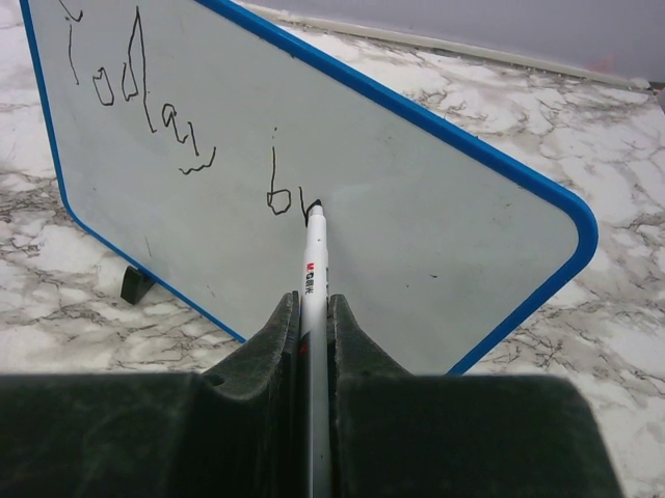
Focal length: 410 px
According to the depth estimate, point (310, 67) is 15.6 cm from the camera.
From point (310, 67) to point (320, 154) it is 3.5 cm.
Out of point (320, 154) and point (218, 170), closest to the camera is point (320, 154).
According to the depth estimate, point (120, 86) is 21.2 cm from the camera.
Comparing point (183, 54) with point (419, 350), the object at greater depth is point (419, 350).
